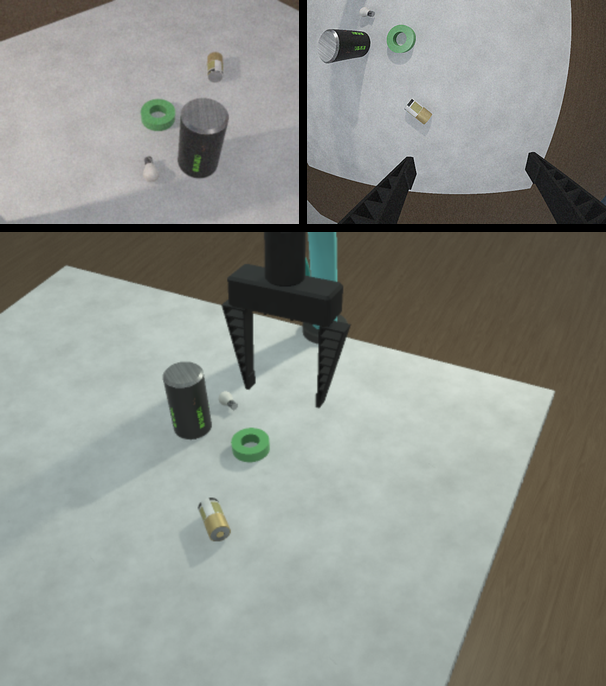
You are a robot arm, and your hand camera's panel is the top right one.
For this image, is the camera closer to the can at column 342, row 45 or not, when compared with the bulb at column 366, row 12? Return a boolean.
true
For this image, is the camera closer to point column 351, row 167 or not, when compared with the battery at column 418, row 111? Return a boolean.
false
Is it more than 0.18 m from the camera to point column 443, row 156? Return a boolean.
true
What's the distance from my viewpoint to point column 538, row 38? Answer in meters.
0.290 m, roughly.
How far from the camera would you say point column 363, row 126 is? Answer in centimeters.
About 38.5 cm from the camera.
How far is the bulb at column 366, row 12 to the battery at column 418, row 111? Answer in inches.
The distance is about 10.6 in.
